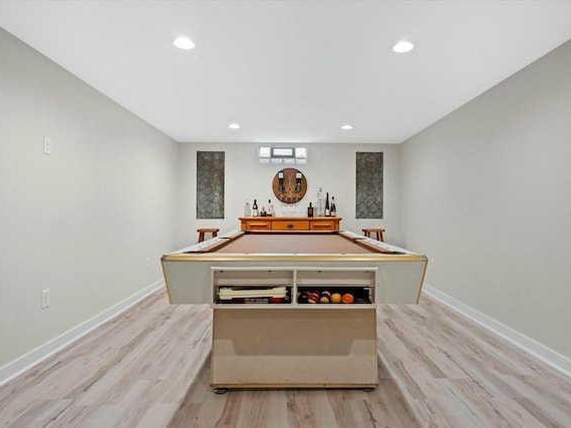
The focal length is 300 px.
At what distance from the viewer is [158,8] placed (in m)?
1.80

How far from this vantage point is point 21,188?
221 centimetres

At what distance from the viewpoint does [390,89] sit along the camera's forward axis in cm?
284

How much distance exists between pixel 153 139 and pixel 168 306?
2.24 m

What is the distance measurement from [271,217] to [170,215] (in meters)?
1.60

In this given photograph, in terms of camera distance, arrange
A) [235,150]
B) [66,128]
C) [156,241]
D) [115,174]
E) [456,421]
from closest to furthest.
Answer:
[456,421] → [66,128] → [115,174] → [156,241] → [235,150]

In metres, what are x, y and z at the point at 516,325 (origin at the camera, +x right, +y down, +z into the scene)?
(1.94, 0.93, 2.47)

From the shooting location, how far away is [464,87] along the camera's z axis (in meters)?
2.78

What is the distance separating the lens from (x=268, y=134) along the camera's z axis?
4.61m

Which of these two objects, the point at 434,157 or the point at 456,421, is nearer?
the point at 456,421

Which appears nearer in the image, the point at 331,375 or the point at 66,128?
the point at 331,375

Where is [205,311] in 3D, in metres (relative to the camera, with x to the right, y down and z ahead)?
(-0.86, 1.05, 3.34)

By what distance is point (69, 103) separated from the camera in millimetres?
2677

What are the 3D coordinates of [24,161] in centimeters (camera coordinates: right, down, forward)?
(-183, -37, 223)

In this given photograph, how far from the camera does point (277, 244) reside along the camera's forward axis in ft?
7.85

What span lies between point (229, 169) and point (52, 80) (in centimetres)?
287

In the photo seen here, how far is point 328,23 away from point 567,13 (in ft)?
4.62

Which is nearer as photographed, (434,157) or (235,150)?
(434,157)

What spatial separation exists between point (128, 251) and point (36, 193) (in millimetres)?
1445

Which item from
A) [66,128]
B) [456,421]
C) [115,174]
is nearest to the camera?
[456,421]

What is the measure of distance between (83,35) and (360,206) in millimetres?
4183

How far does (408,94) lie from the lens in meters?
2.97

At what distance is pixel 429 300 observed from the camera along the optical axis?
3.76 m
